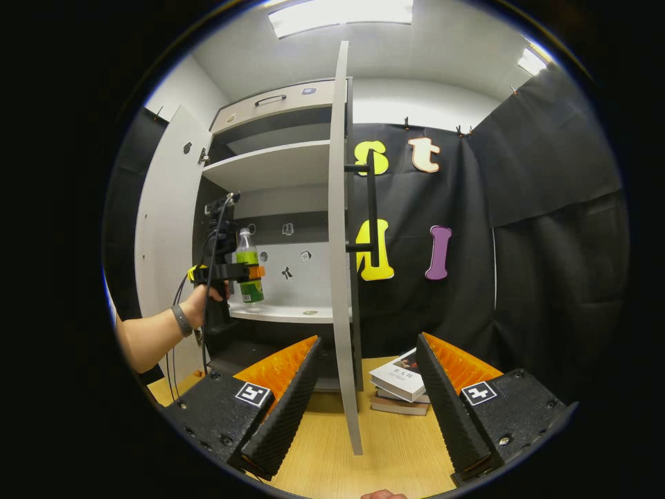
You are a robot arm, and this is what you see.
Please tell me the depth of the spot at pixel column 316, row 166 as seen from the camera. The camera is 0.593 metres from the spot at pixel column 316, row 166.
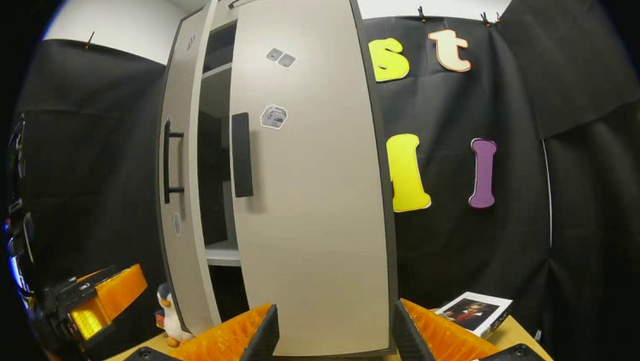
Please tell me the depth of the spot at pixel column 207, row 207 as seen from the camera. The camera is 0.753 metres from the spot at pixel column 207, row 207.
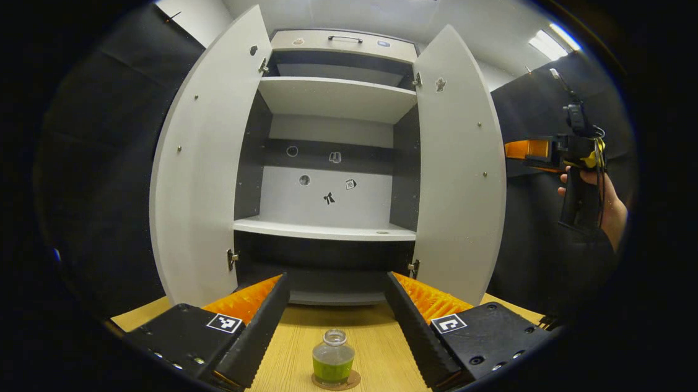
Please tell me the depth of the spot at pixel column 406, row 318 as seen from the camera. The camera is 0.094 metres from the spot at pixel column 406, row 318.
